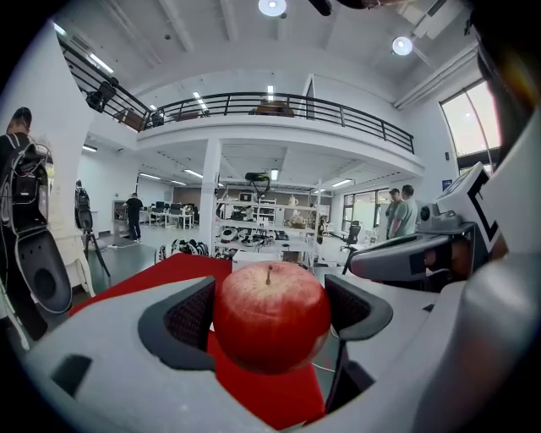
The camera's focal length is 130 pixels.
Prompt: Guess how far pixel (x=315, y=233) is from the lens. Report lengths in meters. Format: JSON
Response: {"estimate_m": 2.35}

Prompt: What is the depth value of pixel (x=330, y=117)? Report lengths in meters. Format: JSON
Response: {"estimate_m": 2.40}

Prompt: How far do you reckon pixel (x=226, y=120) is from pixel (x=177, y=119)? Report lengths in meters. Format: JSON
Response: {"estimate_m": 1.63}

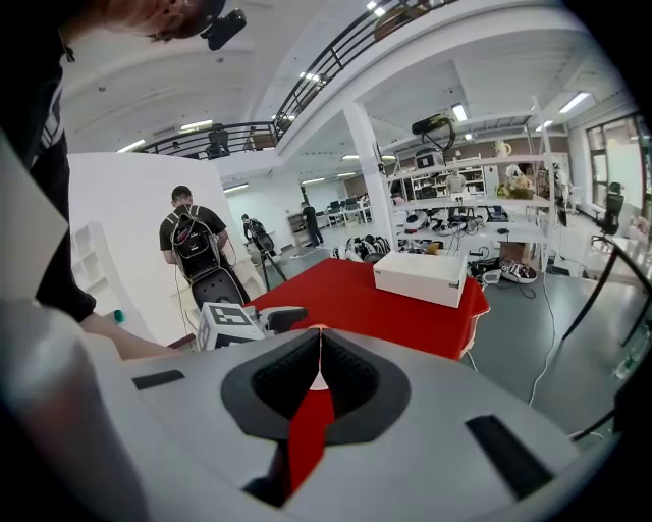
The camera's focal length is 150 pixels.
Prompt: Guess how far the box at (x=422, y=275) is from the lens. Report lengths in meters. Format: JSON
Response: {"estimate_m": 0.34}

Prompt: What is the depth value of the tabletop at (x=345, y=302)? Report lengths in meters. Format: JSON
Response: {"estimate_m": 0.47}

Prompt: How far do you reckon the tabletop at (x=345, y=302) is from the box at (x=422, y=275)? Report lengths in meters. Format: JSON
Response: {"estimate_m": 0.24}

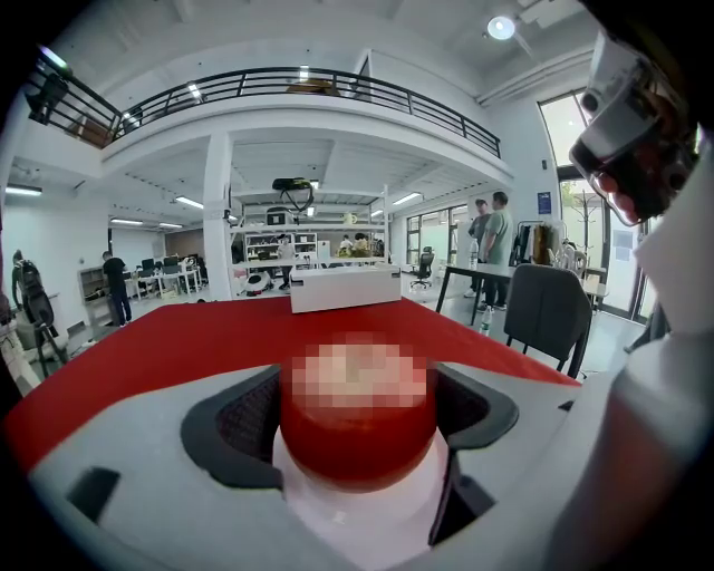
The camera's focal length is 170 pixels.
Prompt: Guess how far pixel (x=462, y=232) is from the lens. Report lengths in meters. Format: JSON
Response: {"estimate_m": 4.00}

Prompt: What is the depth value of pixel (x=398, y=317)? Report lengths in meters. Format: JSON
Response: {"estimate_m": 0.31}

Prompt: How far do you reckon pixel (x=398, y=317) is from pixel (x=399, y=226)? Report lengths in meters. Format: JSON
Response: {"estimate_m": 5.96}

